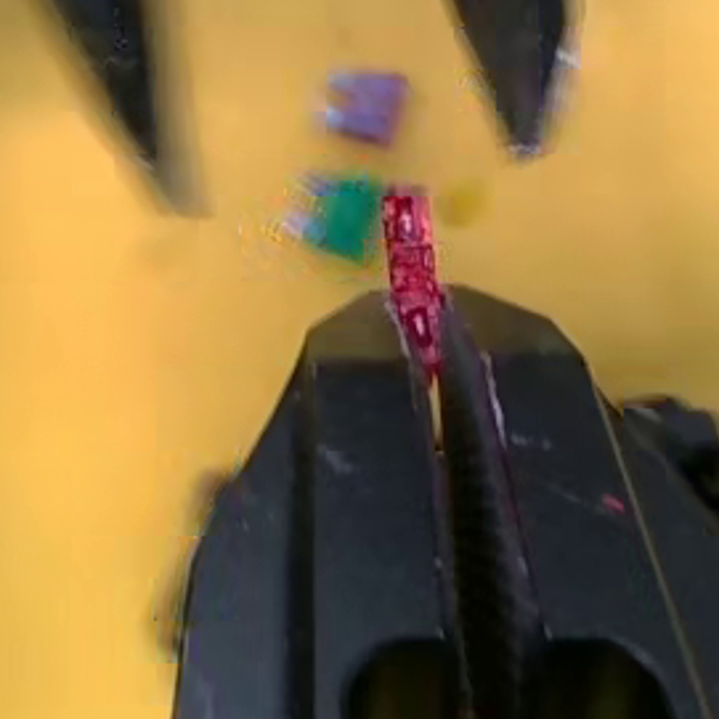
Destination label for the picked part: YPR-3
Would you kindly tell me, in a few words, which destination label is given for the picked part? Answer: It's YPR-3.
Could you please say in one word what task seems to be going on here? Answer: Grasping
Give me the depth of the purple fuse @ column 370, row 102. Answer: Approximately 240 millimeters
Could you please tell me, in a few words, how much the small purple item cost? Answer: The photo can't show its price.
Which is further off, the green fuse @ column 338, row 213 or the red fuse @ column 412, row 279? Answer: The green fuse
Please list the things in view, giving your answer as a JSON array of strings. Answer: ["black gripper jaws", "small translucent red piece", "small green piece", "small purple piece", "blurry yellow spot", "two dark pointed tips", "yellow surface"]
